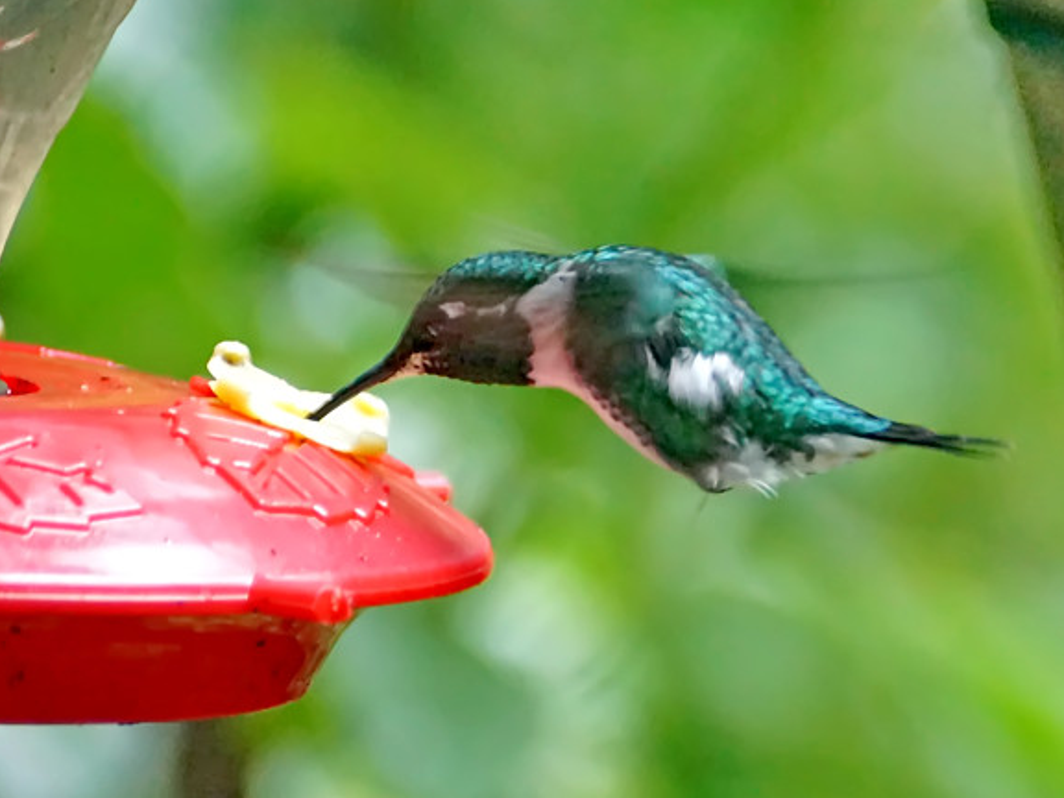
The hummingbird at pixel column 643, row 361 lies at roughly 9.6 inches from the camera.
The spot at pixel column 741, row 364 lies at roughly 9.7 inches from the camera.
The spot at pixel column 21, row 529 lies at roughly 7.2 inches from the camera.
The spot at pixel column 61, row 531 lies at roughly 7.3 inches from the camera.
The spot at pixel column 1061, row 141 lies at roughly 8.1 inches from the camera.
